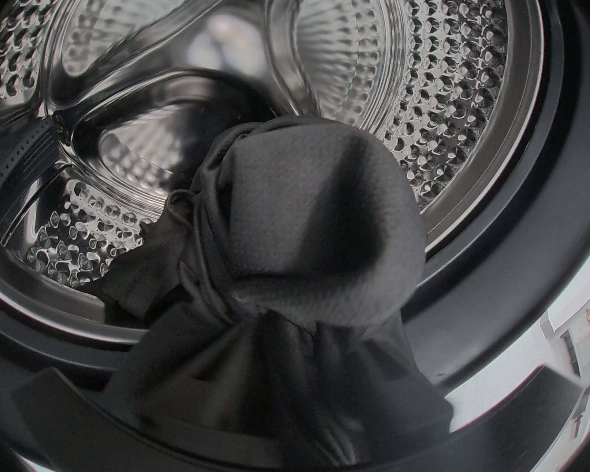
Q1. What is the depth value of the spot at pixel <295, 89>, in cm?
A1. 17.1 cm

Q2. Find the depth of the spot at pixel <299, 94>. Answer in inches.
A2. 7.1 in

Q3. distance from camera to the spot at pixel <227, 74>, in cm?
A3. 13.1 cm

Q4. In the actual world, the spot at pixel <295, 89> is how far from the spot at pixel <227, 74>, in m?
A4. 0.080 m

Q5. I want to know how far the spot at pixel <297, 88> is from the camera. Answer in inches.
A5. 6.8 in

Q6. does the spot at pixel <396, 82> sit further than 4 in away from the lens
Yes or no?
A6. Yes

